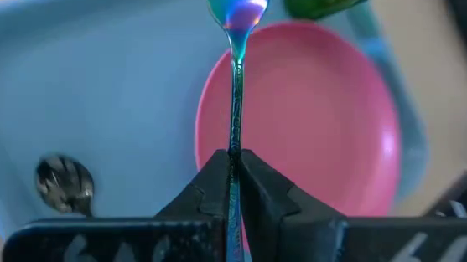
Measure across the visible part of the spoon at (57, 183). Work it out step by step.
Actual size ≈ 4.5 cm
Edge pixels: (36, 181), (93, 187)
Size in the image = √((93 − 36)² + (187 − 181)²) = 57 px
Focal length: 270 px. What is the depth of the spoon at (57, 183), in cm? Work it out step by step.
Distance = focal length × actual size / size in the image = 270 × 4.5 / 57 = 21.3 cm
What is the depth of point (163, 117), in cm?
26.8
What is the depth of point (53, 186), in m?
0.222
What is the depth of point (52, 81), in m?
0.238
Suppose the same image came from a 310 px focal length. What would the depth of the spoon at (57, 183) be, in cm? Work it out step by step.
Distance = focal length × actual size / size in the image = 310 × 4.5 / 57 = 24.5 cm
